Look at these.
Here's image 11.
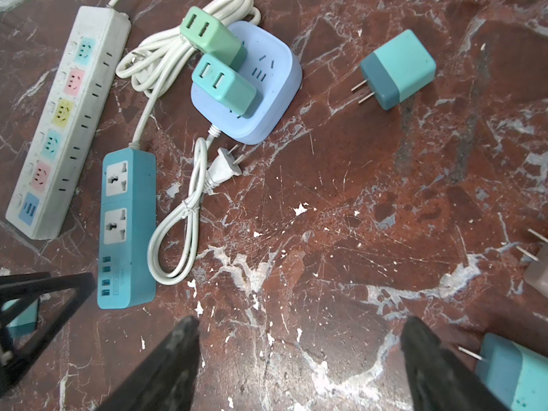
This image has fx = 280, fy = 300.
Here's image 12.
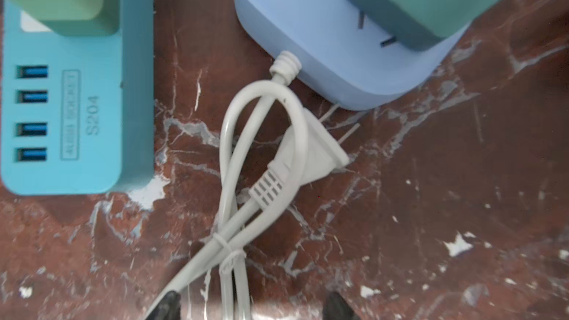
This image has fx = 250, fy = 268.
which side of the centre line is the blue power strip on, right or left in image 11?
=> Left.
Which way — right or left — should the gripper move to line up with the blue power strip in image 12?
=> Left.
